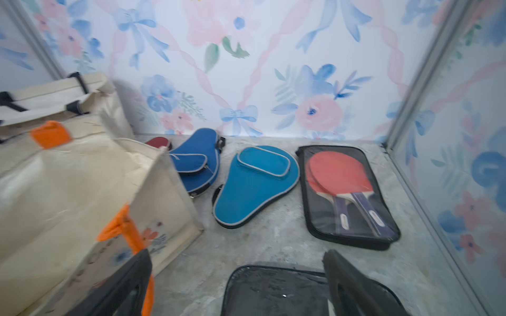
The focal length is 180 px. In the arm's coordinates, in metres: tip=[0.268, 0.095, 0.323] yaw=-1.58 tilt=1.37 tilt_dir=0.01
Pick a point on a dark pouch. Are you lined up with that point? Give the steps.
Dark pouch: pixel (273, 290)
Going straight down, the gripper lands: below the image
Error right in the image ≈ 0.027 m
Error up in the image ≈ 0.077 m
Image right, in the arm's axes = (cos(yaw), sin(yaw)) = (cos(-1.58), sin(-1.58)) = (-0.009, -1.000)
Image up, in the arm's axes = (-sin(yaw), cos(yaw)) = (1.000, -0.009)
Move = error right * image right + error up * image up = 0.027 * (-0.009, -1.000) + 0.077 * (1.000, -0.009) = (0.077, -0.028) m
New position = tip + move = (0.268, 0.095) + (0.077, -0.028) = (0.345, 0.067) m
Length of the move = sqrt(0.077^2 + (-0.028)^2) = 0.082 m
Lined up (within 0.02 m)? 0.082 >= 0.02, so no
